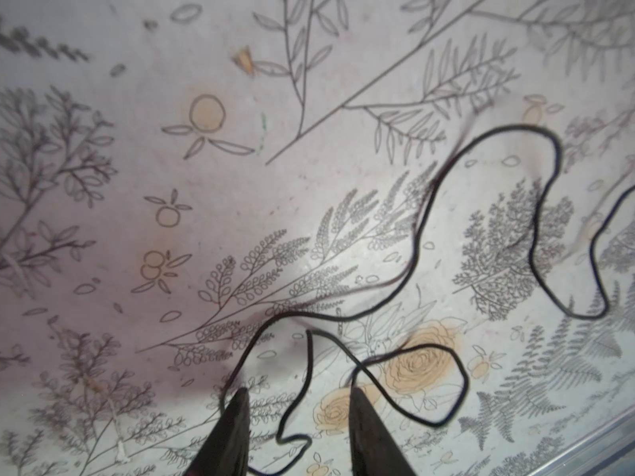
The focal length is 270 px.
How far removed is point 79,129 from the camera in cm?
6.0

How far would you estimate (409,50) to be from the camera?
7.8cm

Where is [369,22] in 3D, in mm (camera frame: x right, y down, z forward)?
(13, -52, 73)

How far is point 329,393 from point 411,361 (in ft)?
0.135

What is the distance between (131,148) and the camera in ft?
0.210

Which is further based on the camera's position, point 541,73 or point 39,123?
point 541,73

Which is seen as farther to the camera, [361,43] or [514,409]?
[514,409]

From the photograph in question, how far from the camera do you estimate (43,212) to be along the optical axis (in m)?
0.062

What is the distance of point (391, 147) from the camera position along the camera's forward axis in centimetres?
8.6

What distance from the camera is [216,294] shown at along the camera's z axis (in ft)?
0.275

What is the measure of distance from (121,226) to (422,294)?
10.9 cm

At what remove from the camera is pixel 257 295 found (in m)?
0.088

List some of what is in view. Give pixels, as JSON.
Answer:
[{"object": "cables", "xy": [521, 125]}]

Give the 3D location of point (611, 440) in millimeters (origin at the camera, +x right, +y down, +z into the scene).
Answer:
(256, 165, 242)

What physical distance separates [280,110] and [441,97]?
0.051m

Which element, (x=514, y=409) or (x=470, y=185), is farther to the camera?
(x=514, y=409)

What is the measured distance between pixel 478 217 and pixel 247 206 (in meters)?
0.088

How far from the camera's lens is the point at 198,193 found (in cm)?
7.2
